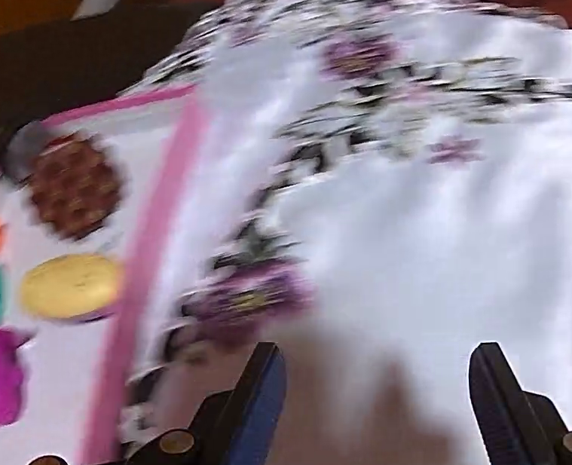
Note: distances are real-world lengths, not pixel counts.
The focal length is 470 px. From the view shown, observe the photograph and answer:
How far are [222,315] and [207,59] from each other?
0.820ft

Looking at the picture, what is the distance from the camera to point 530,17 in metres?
0.356

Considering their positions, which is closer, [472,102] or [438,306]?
[438,306]

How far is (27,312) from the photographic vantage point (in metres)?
0.261

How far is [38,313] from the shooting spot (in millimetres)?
233

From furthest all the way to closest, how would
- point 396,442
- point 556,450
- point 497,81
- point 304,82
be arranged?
point 304,82, point 497,81, point 396,442, point 556,450

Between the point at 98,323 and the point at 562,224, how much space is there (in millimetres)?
260

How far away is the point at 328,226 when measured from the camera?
9.67 inches

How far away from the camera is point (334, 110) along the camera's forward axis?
30.4 centimetres

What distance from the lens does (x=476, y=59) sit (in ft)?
1.022

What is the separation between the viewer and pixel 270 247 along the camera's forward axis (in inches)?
9.64

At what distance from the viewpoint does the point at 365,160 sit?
0.884 ft

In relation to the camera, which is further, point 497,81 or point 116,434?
point 497,81

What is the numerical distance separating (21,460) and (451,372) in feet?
0.756

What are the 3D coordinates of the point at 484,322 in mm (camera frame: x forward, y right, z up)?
(197, 90, -42)

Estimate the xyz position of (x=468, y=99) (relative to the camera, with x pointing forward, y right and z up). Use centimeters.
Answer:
(28.5, 12.0, 9.0)

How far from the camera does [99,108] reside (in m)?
0.329

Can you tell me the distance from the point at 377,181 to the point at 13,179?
281 mm

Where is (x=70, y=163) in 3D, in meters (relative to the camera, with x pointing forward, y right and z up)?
(0.260, -0.134, 0.041)

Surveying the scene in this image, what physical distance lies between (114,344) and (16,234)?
171 millimetres

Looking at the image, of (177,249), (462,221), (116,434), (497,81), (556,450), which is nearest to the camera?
(556,450)

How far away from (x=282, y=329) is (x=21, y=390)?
15.9cm
